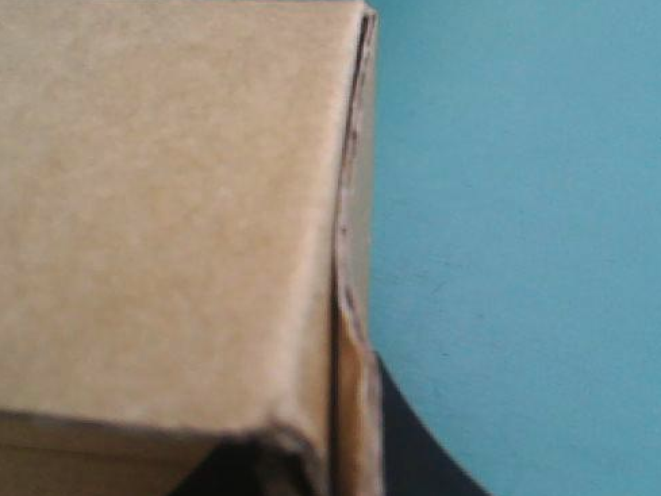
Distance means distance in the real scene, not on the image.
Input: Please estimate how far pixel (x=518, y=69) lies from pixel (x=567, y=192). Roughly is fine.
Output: 7 cm
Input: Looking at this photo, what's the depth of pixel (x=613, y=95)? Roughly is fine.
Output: 32 cm
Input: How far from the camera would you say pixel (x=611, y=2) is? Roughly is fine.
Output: 34 cm
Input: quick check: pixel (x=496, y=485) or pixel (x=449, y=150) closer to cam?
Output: pixel (x=496, y=485)
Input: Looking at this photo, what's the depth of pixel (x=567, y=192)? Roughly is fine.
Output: 31 cm
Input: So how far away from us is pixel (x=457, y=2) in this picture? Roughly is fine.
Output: 34 cm
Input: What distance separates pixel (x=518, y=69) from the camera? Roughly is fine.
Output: 33 cm
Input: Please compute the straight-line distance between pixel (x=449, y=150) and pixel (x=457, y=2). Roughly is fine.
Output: 9 cm
